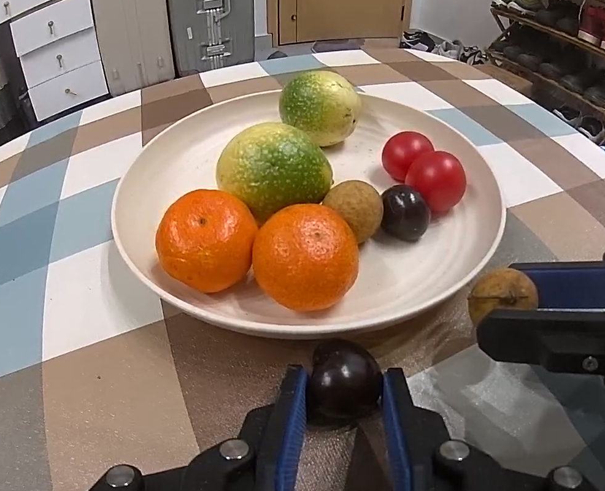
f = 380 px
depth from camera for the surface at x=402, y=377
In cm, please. about 10.8 centimetres
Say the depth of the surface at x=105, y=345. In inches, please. about 5.7 inches
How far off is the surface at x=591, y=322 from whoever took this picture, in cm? about 8.3 centimetres
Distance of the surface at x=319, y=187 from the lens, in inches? about 6.5 inches
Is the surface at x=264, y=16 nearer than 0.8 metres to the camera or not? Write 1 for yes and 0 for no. 0
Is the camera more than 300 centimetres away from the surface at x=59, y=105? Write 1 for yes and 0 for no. 0
